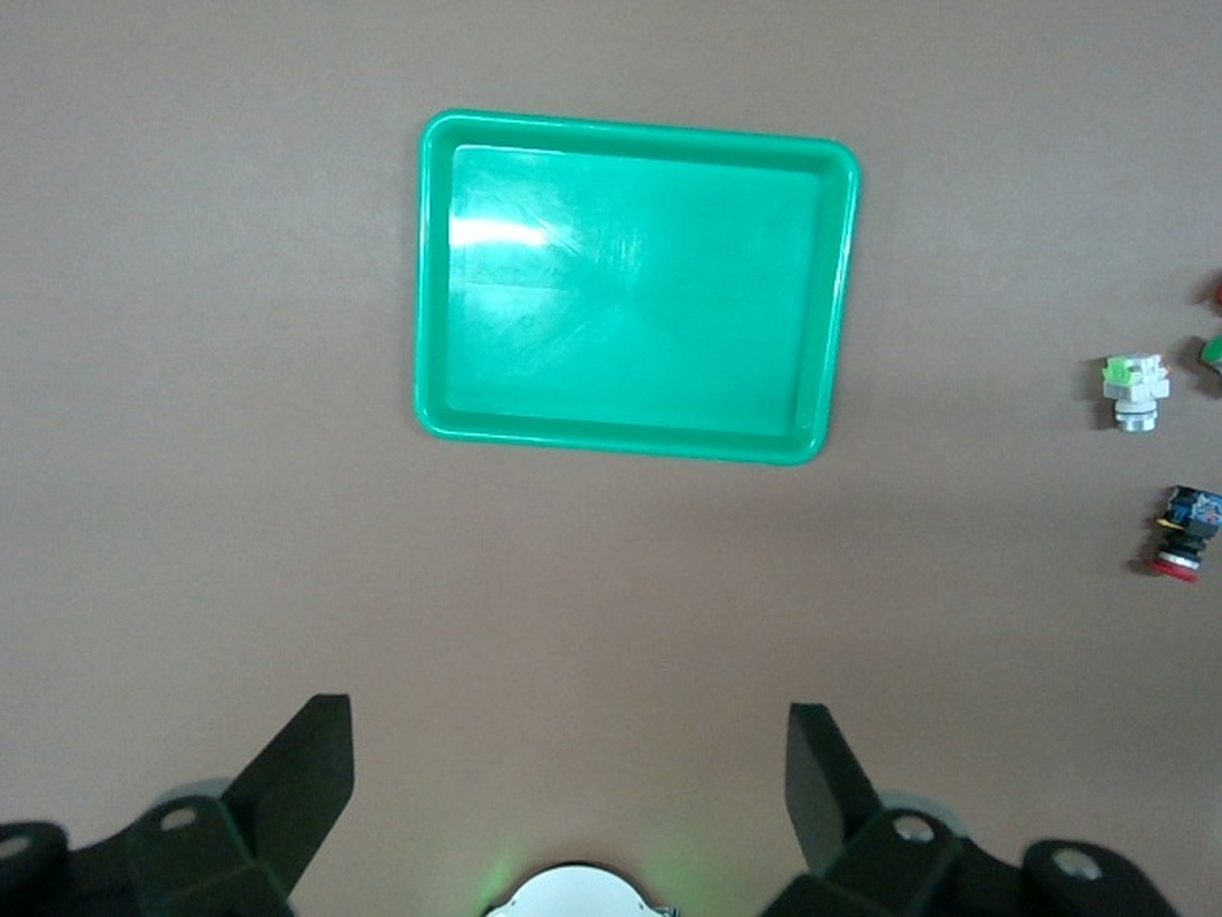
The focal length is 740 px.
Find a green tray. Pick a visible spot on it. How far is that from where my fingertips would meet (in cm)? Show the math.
Where the fingertips would meet: at (570, 746), depth ≈ 16.4 cm
Green tray: at (634, 281), depth ≈ 60.2 cm
Ahead = object depth - fingertip depth = 60.2 - 16.4 = 43.8 cm
Right of the fingertips ≈ 2.5 cm
Down from the fingertips ≈ -21.3 cm
Distance = √(ahead² + right² + down²) = √(43.8² + 2.5² + (-21.3)²) = 48.8 cm
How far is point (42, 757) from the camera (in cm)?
69.2
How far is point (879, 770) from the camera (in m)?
0.702
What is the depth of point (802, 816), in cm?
13.7
